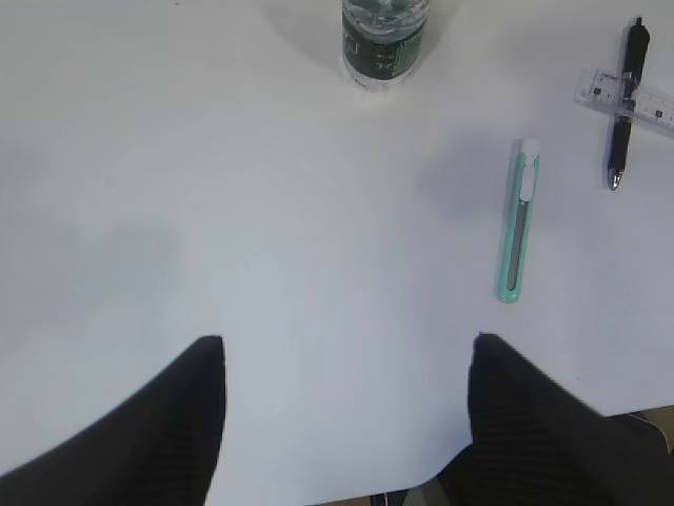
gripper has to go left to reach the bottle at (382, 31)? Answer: nope
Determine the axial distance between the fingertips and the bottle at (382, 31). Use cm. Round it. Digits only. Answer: 26
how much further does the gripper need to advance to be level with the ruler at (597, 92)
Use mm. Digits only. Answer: 336
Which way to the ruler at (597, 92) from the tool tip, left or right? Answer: right
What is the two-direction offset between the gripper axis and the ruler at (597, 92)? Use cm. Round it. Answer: right 21, then up 3
